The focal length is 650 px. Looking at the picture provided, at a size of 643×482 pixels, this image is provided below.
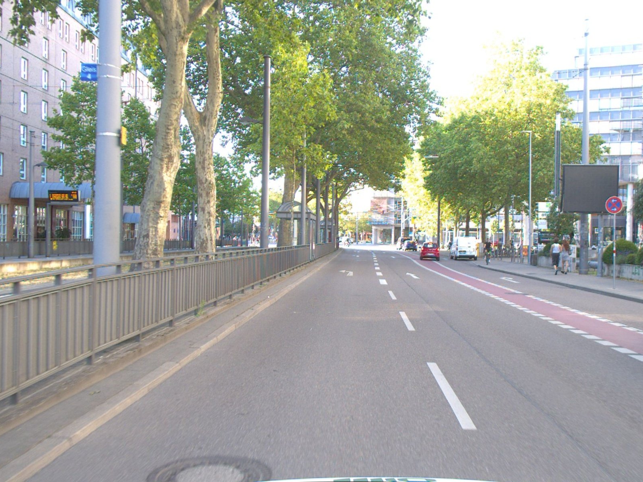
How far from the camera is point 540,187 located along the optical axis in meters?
58.4

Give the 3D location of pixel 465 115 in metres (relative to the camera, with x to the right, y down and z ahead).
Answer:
(13.81, -11.45, 61.32)

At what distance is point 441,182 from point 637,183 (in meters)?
39.6

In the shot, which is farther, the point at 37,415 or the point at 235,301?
the point at 235,301

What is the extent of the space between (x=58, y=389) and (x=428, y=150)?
6156cm

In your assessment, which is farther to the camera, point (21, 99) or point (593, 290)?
point (21, 99)

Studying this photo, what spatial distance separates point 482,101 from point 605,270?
115 ft

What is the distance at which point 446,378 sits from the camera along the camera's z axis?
761cm

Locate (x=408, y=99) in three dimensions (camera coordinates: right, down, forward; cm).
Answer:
(535, -835, 3977)

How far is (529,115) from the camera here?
2436 inches

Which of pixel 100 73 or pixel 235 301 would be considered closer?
pixel 100 73

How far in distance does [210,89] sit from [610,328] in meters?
14.9

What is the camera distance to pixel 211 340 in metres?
9.70

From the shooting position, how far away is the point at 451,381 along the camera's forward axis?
734cm

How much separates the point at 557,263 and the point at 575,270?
5.70 feet

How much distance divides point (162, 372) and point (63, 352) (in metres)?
1.69

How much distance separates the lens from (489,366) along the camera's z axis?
834 cm

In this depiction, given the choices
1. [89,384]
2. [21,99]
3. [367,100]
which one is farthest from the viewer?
[21,99]

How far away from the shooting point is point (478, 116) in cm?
6032

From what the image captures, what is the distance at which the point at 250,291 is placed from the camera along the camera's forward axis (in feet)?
54.3

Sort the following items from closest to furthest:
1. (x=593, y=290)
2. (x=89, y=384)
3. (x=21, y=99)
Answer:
(x=89, y=384) → (x=593, y=290) → (x=21, y=99)

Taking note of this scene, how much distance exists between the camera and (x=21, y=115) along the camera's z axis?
57.0m

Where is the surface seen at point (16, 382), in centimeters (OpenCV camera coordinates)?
(-233, 103, 508)
